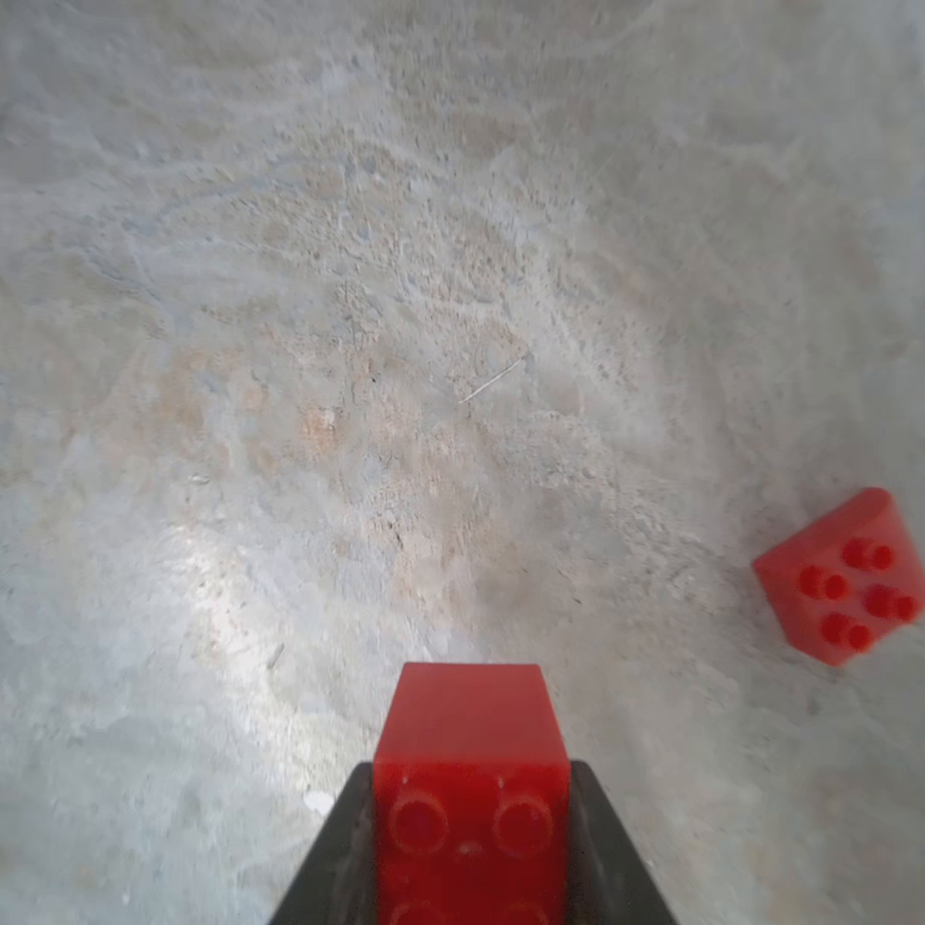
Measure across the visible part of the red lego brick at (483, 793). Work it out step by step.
True size ≈ 3.0 cm
Opposite edges: (375, 793), (568, 793)
Size in the image = 568 − 375 = 193 px
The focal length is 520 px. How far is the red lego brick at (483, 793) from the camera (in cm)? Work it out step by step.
Depth = focal length × true size / size in the image = 520 × 3.0 / 193 = 8.1 cm
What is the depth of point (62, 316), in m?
0.154
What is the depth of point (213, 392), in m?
0.158
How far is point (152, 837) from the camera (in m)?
0.164
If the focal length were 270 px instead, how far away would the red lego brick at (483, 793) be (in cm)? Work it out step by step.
Depth = focal length × true size / size in the image = 270 × 3.0 / 193 = 4.2 cm
